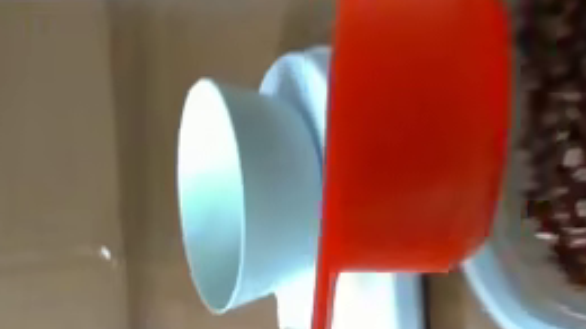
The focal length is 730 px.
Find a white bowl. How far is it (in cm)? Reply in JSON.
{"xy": [246, 165], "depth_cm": 33.0}
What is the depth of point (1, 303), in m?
1.074
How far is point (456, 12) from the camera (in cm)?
10.8
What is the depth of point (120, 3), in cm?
105.6
